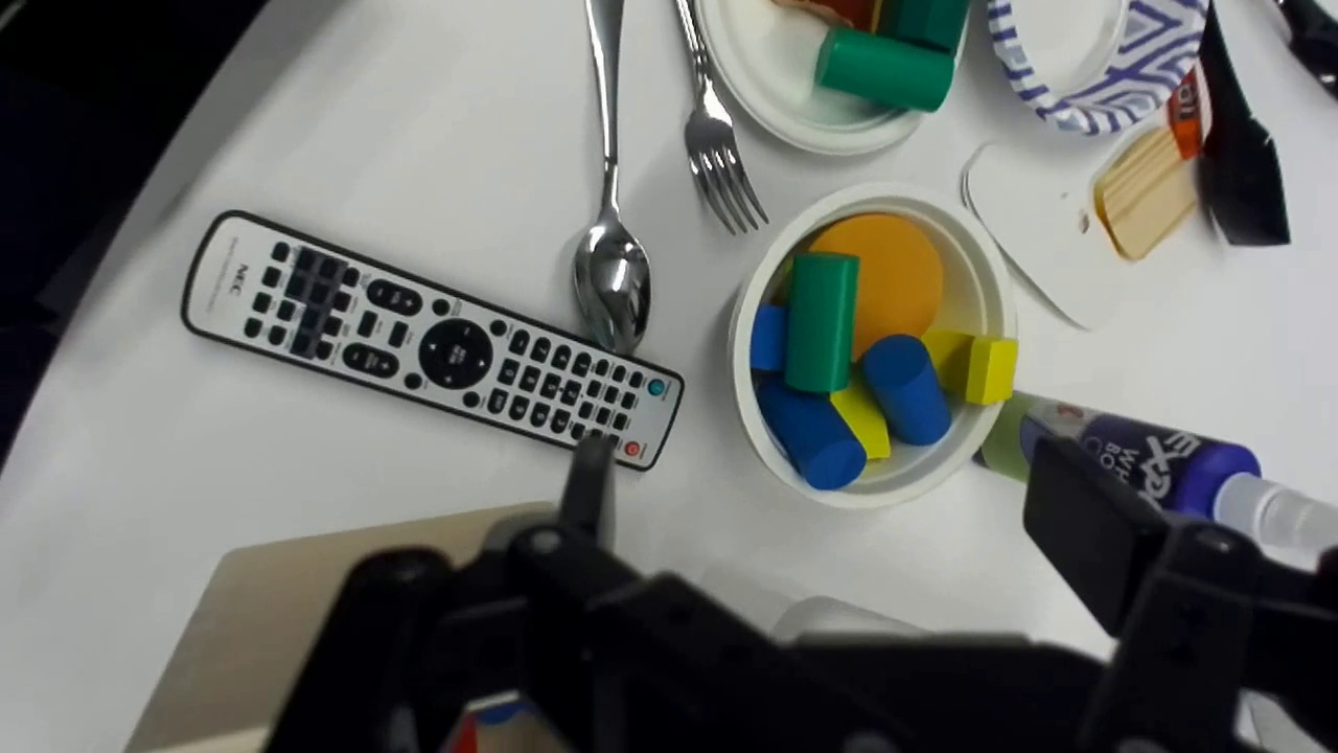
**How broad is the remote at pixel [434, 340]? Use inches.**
2.0

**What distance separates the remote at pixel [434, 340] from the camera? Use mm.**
325

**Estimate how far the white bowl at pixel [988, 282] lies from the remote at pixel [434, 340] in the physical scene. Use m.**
0.262

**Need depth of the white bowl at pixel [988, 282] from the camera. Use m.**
0.376

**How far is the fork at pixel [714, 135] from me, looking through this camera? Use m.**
0.367

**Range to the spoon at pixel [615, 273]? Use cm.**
34.3

